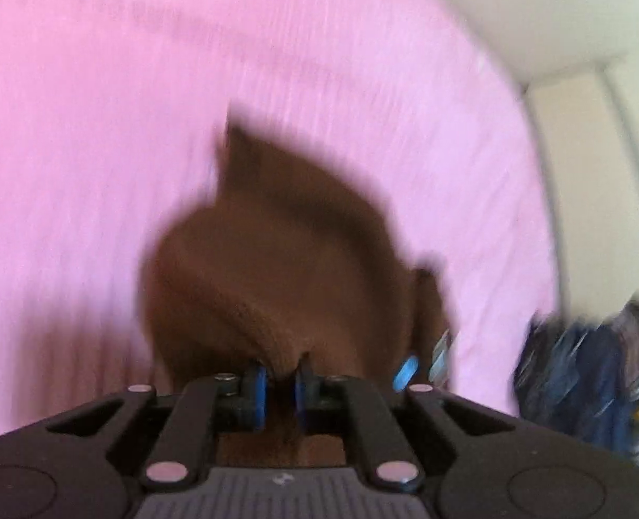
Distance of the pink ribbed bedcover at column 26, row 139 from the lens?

0.215 meters

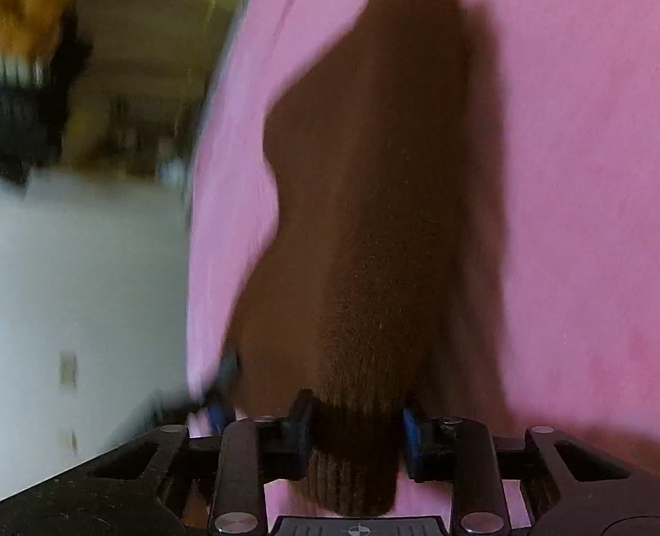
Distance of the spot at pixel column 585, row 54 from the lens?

0.144 meters

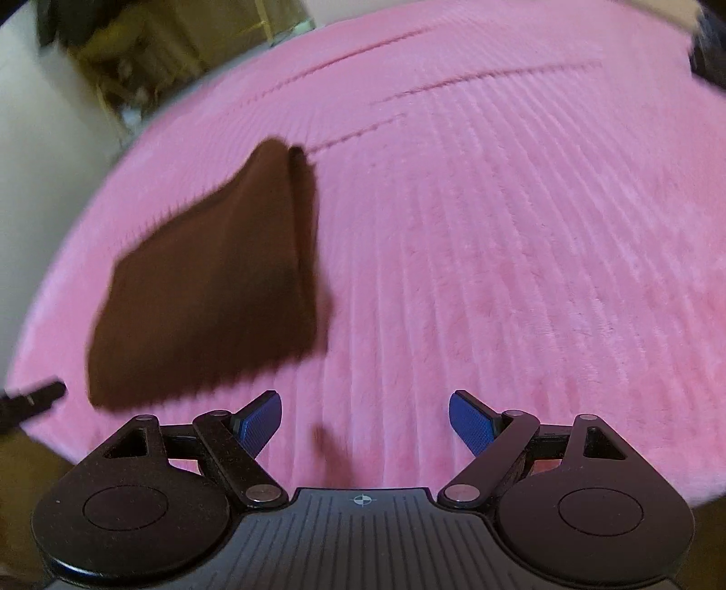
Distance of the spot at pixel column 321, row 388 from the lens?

0.199 meters

